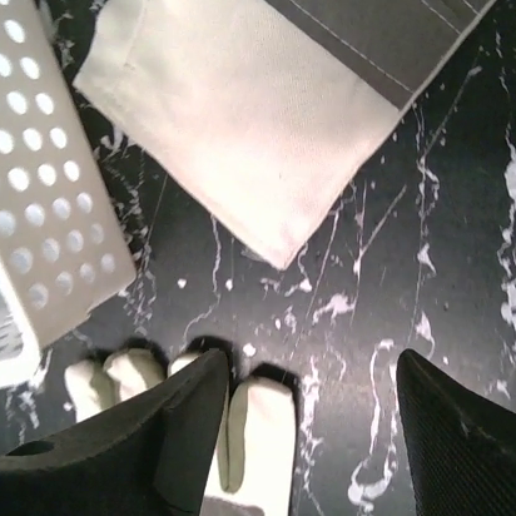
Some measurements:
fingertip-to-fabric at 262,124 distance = 11.3cm
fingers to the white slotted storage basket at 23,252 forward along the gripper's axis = 4.9cm
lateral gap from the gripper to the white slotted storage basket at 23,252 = left 11.0cm
